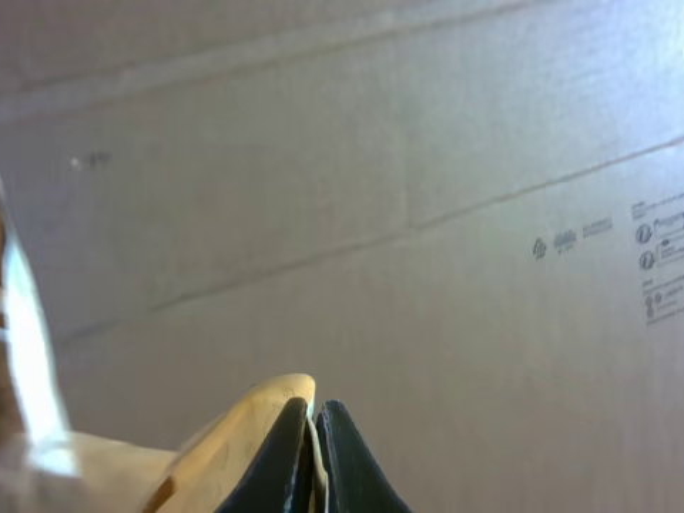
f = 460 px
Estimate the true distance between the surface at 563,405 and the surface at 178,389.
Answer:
roughly 30.5 cm
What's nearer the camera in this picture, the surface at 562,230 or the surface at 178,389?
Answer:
the surface at 178,389
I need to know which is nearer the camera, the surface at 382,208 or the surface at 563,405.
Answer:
the surface at 382,208
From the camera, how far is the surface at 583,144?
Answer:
roughly 35.3 cm
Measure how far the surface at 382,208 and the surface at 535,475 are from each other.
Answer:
roughly 26.5 cm
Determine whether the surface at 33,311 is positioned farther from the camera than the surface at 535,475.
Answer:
no
